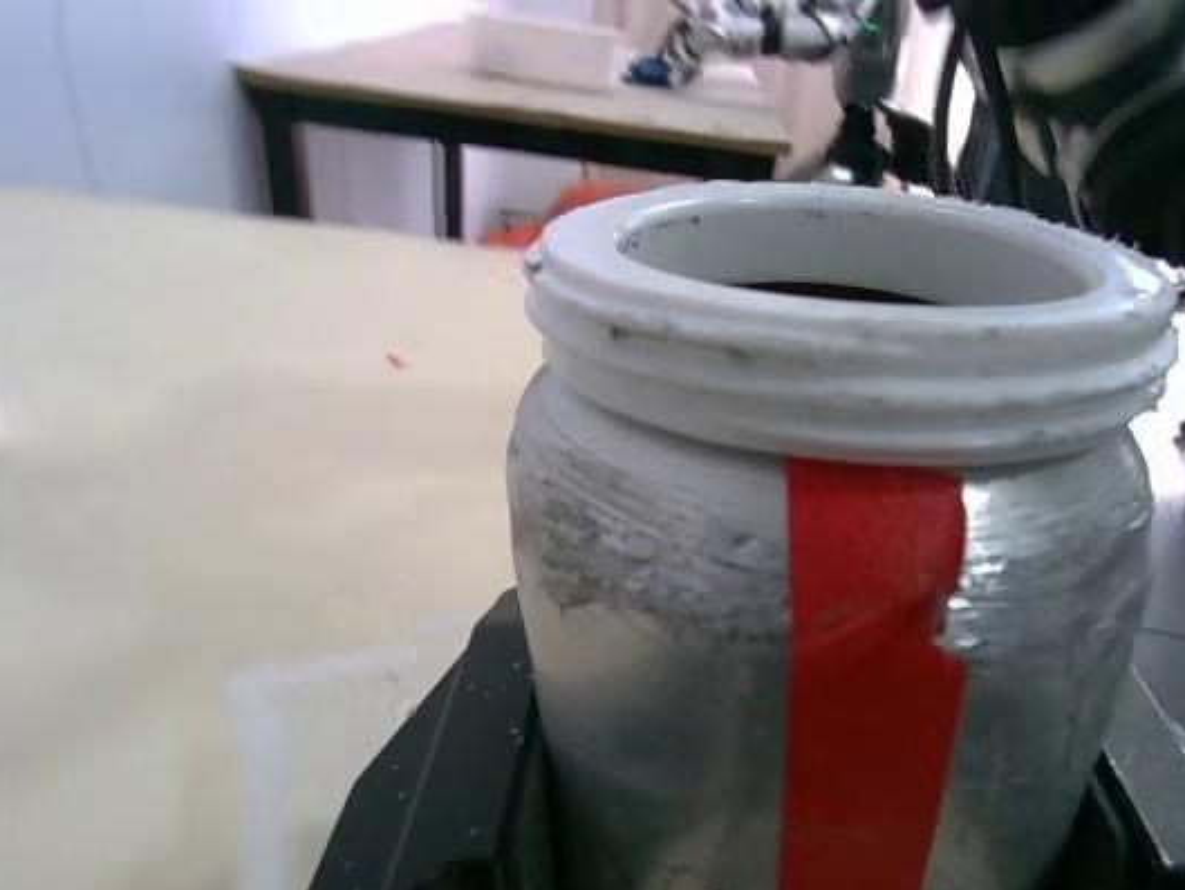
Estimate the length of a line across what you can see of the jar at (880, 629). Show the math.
Actual span ≈ 4.2 cm
Opposite edges: (525, 629), (1134, 629)
Apparent span = 1134 - 525 = 609 px
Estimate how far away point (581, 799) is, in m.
0.065
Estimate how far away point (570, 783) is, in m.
0.065
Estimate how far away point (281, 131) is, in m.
1.121
